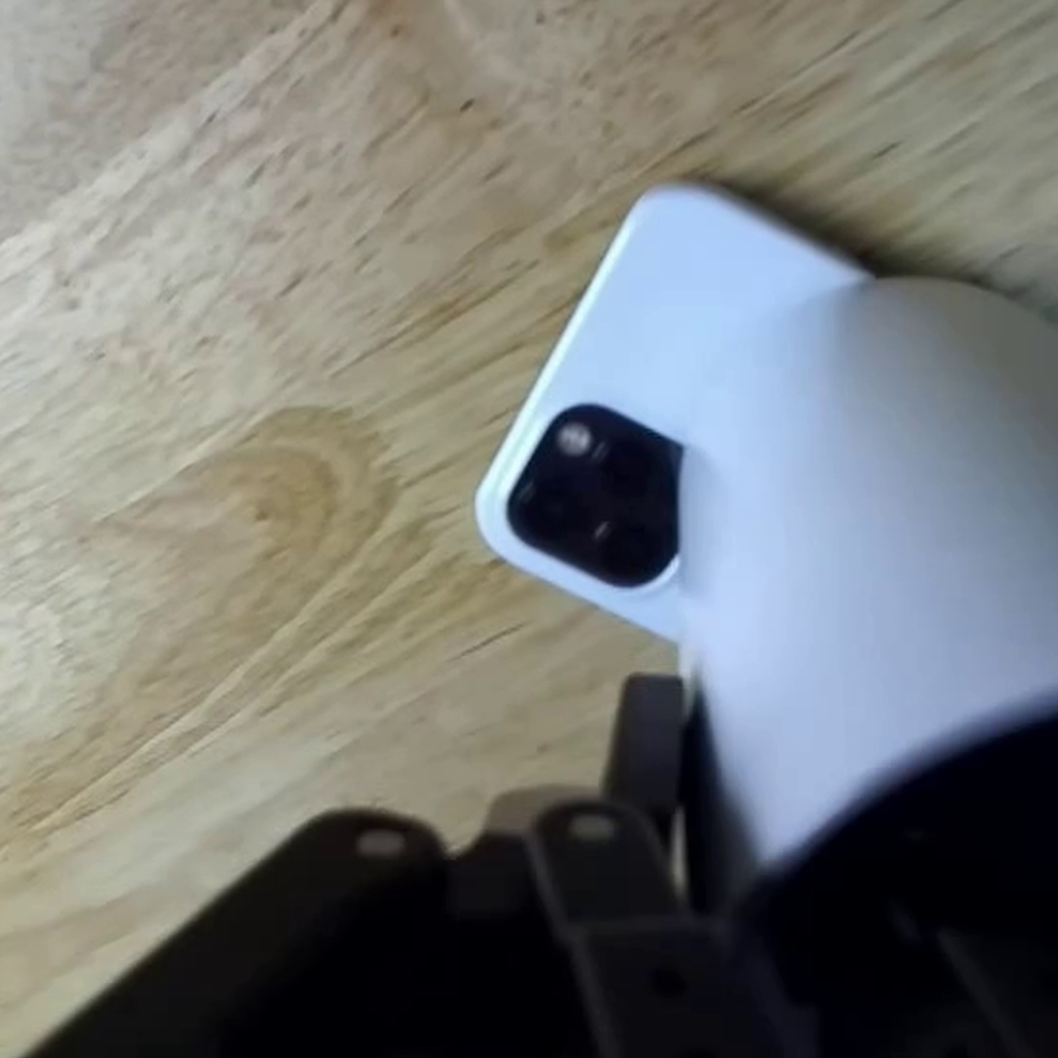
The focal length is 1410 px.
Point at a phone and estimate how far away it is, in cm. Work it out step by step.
Pixel: (705, 268)
Edges: (562, 587), (763, 214)
Size in the image = sqrt((763 - 562)**2 + (587 - 214)**2) = 424 px
Physical size ~ 7.3 cm
Distance from the camera = focal length * physical size / size in the image = 1410 * 7.3 / 424 = 24.3 cm
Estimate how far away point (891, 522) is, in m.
0.15
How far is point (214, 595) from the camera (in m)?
0.28
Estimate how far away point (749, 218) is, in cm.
22.5
